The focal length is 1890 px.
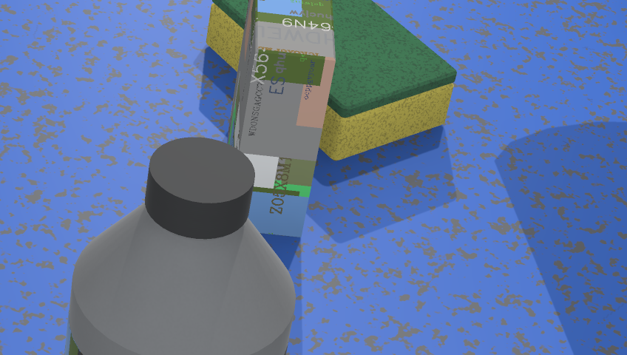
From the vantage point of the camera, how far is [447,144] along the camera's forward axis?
80.9cm

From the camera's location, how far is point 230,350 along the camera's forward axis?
1.762 ft

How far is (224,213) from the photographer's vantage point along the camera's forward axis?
0.526m

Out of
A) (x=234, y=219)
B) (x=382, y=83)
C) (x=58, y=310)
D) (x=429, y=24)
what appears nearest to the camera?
(x=234, y=219)

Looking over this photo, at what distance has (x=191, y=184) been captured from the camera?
0.527m

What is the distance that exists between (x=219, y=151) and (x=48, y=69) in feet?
0.929

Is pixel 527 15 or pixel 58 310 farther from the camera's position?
pixel 527 15

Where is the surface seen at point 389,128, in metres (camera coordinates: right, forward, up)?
(0.032, 0.794, 0.021)

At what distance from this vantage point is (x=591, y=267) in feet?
2.487

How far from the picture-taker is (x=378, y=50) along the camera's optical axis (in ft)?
2.640

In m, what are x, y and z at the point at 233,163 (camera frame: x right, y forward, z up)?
(-0.023, 0.537, 0.004)

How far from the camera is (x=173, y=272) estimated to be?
532 millimetres

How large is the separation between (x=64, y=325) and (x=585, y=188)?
239mm

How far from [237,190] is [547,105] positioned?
13.48 inches

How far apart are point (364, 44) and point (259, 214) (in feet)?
0.360

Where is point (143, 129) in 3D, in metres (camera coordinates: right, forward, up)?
(-0.070, 0.784, 0.020)

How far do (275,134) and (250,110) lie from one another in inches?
0.58

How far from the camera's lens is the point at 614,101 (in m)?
0.855

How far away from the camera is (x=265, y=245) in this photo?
1.821 feet

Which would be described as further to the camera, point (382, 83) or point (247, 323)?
point (382, 83)

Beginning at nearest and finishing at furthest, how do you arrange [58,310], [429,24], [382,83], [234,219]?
1. [234,219]
2. [58,310]
3. [382,83]
4. [429,24]

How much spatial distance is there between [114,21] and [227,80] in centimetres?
6.2
